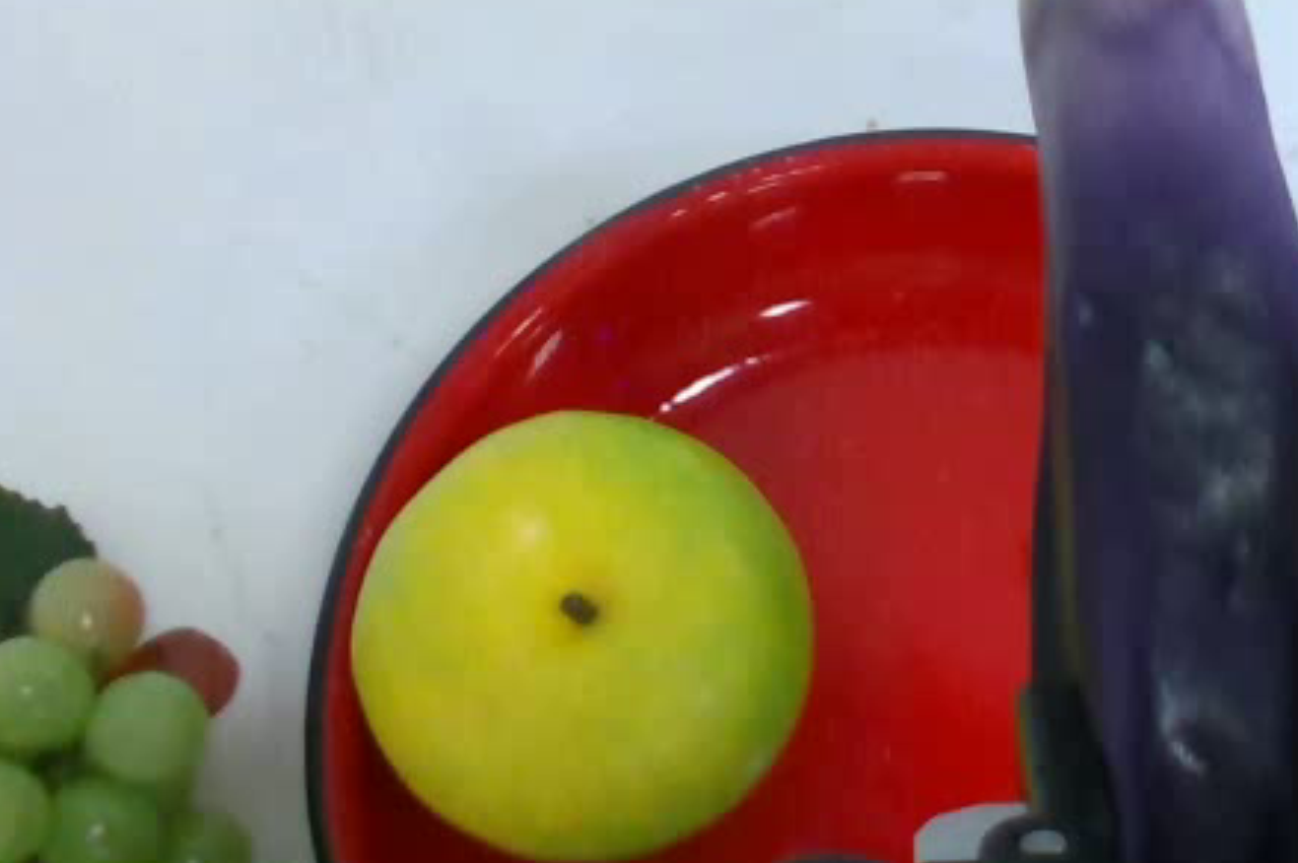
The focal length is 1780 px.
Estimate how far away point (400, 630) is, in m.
0.306
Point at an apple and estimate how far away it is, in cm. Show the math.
Pixel: (580, 642)
Opposite edges: (423, 801), (747, 477)
Span in pixels = √((747 − 423)² + (801 − 477)²) = 458 px
Physical span ≈ 8.0 cm
Depth = focal length × physical span / span in pixels = 1780 × 8.0 / 458 = 31.1 cm
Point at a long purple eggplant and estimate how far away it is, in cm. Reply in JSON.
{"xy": [1193, 500], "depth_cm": 16.6}
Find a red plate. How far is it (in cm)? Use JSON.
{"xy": [826, 308], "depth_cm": 38.7}
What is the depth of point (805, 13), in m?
0.423
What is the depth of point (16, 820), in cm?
30.3
